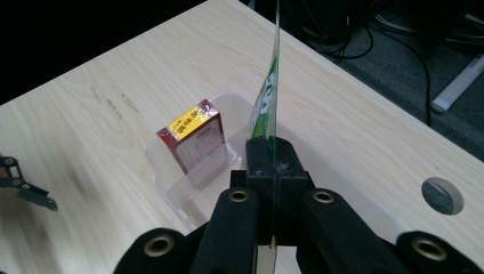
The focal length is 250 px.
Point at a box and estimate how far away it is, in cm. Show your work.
Pixel: (192, 136)
Edge pixels: (173, 152), (220, 118)
Apparent span = √((220 − 173)² + (152 − 118)²) = 58 px
Physical span ≈ 5.6 cm
Distance from the camera = focal length × physical span / apparent span = 250 × 5.6 / 58 = 24.1 cm
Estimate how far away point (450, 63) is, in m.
1.30
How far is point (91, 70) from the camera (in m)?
0.45
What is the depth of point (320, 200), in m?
0.07
